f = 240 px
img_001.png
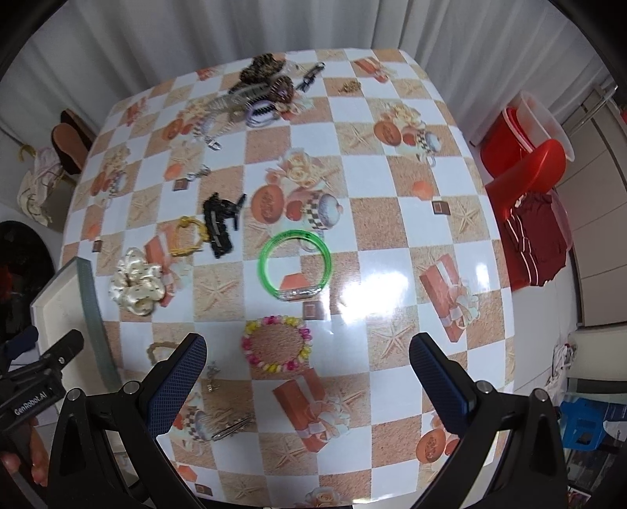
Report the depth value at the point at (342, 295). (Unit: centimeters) 25.6
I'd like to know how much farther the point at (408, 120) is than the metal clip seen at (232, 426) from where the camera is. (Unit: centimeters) 8.1
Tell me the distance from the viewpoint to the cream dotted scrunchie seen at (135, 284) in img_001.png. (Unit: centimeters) 24.5
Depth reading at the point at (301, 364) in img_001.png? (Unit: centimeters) 24.2
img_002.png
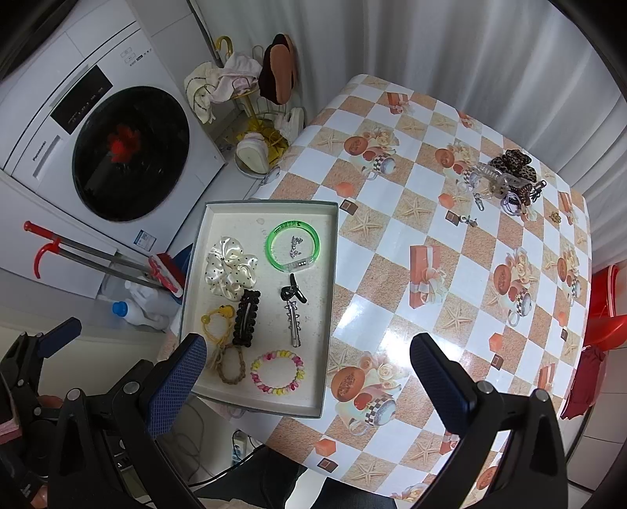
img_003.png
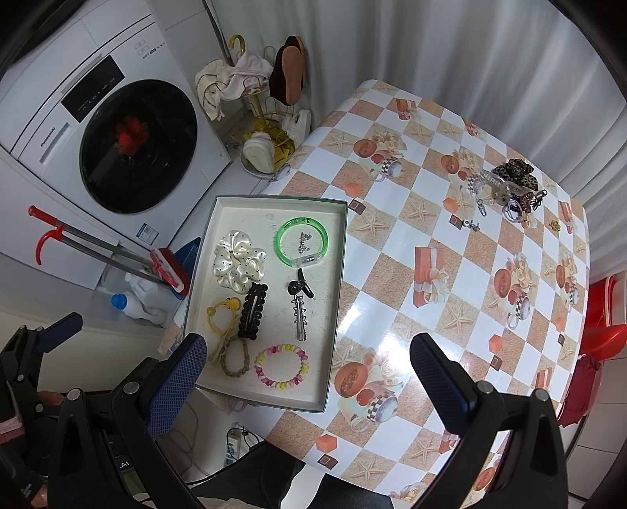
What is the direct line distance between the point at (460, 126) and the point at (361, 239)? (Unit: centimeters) 41.8
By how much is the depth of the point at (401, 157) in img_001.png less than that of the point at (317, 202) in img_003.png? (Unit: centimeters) 6.0
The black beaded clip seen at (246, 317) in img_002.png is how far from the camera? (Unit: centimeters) 32.1
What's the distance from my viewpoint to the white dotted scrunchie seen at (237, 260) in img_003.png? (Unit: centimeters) 32.8
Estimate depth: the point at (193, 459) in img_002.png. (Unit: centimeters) 74.8
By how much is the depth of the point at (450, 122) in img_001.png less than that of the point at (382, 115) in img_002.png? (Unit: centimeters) 12.1
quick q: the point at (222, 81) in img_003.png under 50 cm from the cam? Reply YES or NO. NO
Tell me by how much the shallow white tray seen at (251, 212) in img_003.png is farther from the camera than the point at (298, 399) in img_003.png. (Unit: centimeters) 8.6
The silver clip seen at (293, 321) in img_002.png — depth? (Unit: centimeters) 32.0
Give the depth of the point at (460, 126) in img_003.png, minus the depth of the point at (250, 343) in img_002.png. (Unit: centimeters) 10.5
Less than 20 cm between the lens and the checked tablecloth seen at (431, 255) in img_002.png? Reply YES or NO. NO
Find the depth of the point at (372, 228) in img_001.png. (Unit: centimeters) 27.1
